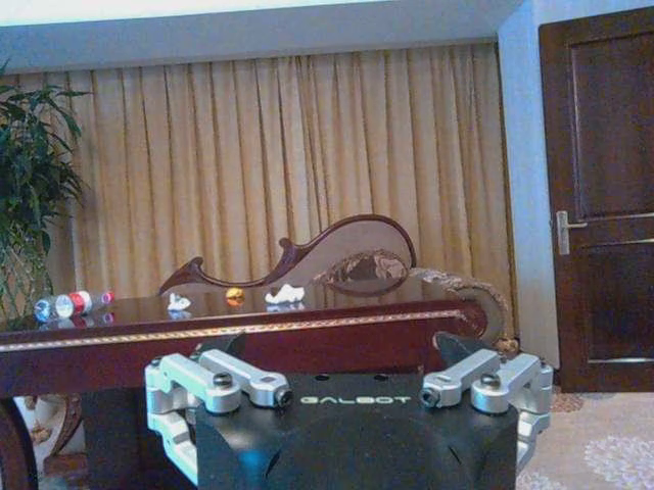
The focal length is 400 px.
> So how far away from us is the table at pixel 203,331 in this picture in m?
roughly 0.92 meters
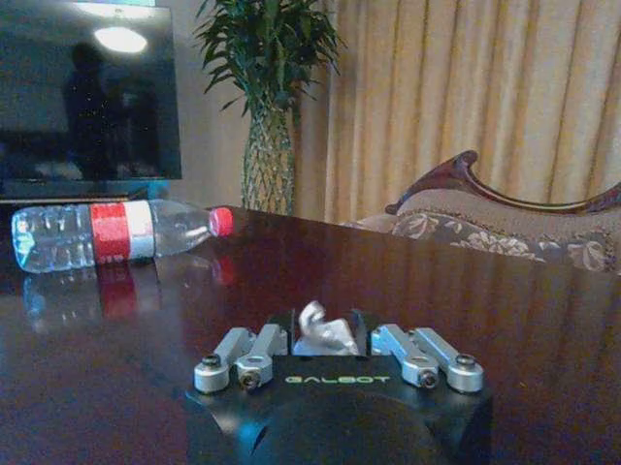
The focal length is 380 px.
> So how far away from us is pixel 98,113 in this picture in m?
roughly 2.05 meters
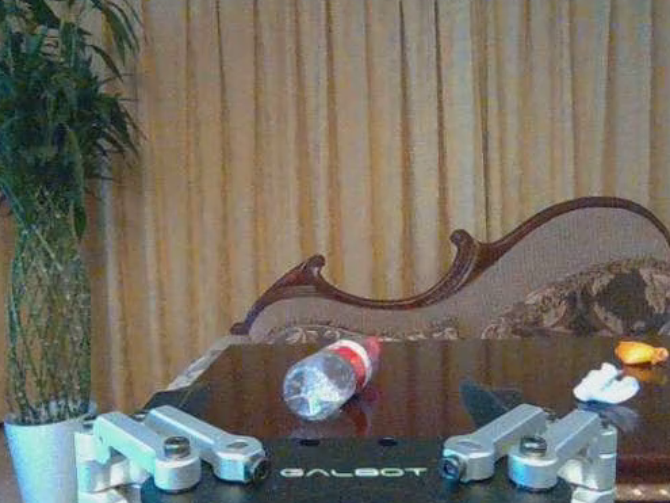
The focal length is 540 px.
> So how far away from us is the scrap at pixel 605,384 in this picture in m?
roughly 0.58 meters
